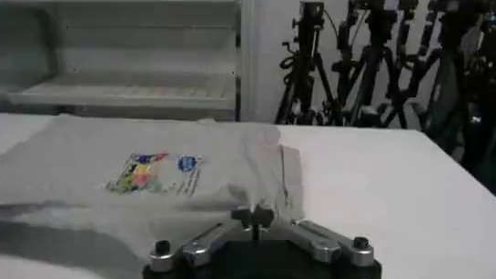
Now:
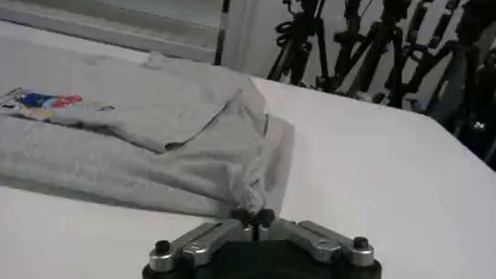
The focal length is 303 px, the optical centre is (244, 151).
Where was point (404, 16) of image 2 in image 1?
[389, 38]
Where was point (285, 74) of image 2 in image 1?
[295, 103]
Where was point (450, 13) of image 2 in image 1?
[432, 23]
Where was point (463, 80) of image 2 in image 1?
[454, 81]
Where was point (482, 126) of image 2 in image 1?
[479, 120]
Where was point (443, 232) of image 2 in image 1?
[424, 226]
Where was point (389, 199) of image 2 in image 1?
[386, 209]
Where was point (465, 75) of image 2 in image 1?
[455, 77]
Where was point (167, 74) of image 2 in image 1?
[212, 139]
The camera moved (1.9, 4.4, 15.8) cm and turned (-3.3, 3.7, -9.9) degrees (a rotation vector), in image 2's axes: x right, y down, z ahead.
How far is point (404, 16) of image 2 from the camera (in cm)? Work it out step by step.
Same point in image 1: (389, 38)
Lens distortion: small
With the camera's turn undone = (389, 38) rotated by (3.3, -3.7, 9.9) degrees = (387, 47)
Parallax in y = 47 - 16 = 31 px
Pixels from centre = 47 - 151 = -104 px
Depth = (focal length * move down - pixels from centre * move ahead) / parallax = (303 * 4.4 - (-104) * 15.8) / 31 = (1333.2 - (-1643.2)) / 31 = 2976.4 / 31 = 96.0 cm
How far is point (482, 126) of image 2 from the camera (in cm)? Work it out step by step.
Same point in image 1: (479, 120)
Lens distortion: small
With the camera's turn undone = (479, 120) rotated by (3.3, -3.7, 9.9) degrees = (453, 142)
Parallax in x = 453 - 482 = -29 px
Pixels from centre = 453 - 244 = 209 px
Depth = (focal length * move right - pixels from centre * move ahead) / parallax = (303 * 1.9 - 209 * 15.8) / (-29) = (575.7 - 3302.2) / (-29) = -2726.5 / (-29) = 94.0 cm
